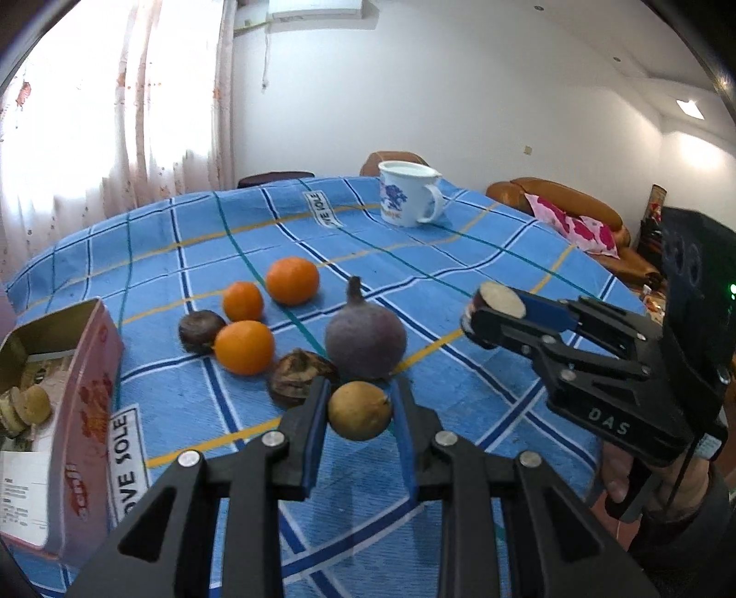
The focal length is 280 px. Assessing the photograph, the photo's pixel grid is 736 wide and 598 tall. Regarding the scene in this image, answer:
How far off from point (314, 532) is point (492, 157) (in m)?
2.966

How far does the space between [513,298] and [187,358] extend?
22.8 centimetres

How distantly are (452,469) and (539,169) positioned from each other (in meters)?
3.271

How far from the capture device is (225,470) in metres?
0.066

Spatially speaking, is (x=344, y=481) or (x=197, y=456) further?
(x=344, y=481)

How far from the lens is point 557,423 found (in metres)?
0.145

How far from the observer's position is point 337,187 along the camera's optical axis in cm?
45.9

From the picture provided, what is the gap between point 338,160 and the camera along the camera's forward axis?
2223 mm

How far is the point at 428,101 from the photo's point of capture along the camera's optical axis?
1.910 meters

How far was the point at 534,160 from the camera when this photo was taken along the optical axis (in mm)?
2184

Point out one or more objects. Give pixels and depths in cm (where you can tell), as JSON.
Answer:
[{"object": "small yellow-brown fruit", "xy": [359, 410], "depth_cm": 10.2}, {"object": "blue checked tablecloth", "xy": [460, 258], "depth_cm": 35.5}, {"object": "large purple fruit", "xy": [366, 341], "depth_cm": 15.3}, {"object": "open pink tin", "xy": [88, 368]}]

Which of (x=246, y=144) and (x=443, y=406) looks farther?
(x=246, y=144)

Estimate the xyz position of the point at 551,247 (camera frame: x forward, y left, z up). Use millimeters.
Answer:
(324, -273, 95)

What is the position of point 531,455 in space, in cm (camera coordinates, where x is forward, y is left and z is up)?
(6.4, -5.0, -4.1)

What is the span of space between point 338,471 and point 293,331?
0.381ft

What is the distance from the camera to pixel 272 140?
206.7cm

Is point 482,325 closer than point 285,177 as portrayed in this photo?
Yes

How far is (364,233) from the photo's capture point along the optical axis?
1.298 ft
